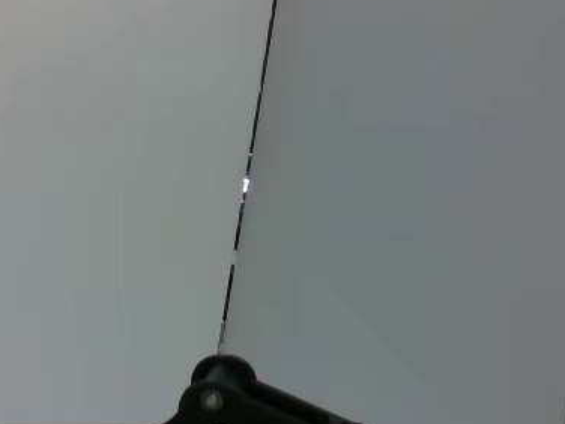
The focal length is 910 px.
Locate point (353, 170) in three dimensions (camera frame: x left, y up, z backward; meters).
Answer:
(-0.059, 0.034, -0.756)

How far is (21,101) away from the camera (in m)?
0.76

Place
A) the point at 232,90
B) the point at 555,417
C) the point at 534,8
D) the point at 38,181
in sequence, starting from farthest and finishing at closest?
the point at 232,90 → the point at 38,181 → the point at 534,8 → the point at 555,417

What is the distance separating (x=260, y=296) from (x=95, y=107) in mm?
223

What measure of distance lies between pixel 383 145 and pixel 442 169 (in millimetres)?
72

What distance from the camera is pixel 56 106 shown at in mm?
774

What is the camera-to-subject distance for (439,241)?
66.4 centimetres

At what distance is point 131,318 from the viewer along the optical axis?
0.81 m

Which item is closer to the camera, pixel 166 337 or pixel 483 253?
pixel 483 253

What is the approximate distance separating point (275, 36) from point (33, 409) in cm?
41.5

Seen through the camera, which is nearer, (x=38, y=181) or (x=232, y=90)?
(x=38, y=181)

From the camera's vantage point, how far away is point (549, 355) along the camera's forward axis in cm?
57.1

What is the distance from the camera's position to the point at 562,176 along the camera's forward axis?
0.59 metres

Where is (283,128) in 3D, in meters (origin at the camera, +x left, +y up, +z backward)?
(-0.001, 0.077, -0.849)

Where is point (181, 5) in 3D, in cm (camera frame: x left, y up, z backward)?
(9.3, 18.9, -84.5)

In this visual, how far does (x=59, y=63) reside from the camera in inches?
30.57

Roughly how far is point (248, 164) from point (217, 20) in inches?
5.42

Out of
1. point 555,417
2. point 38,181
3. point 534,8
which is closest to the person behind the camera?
point 555,417

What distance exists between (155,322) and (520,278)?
35.4cm

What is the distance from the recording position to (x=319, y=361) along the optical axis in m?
0.74

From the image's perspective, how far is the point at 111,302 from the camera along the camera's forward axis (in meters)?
0.80

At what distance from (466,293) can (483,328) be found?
0.097ft

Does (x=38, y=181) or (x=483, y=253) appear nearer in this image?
(x=483, y=253)
